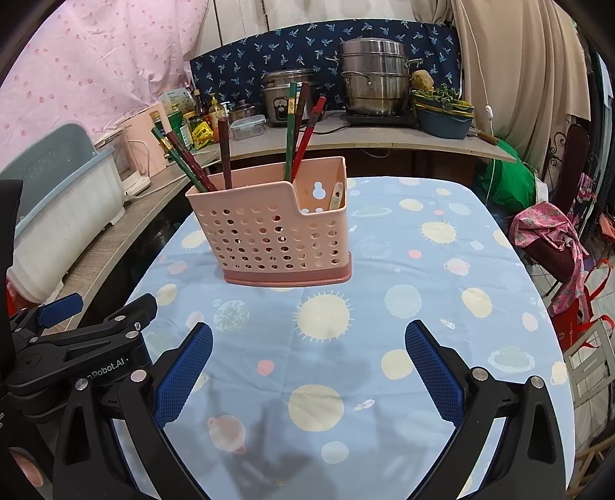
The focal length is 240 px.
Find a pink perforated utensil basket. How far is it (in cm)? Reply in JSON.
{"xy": [272, 231], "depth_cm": 26.3}
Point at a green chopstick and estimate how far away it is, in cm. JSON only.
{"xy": [293, 85], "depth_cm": 20.7}
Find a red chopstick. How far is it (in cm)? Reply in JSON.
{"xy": [319, 106], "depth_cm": 22.6}
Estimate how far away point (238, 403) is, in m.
0.207
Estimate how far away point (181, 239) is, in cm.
45.0
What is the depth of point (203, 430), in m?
0.184
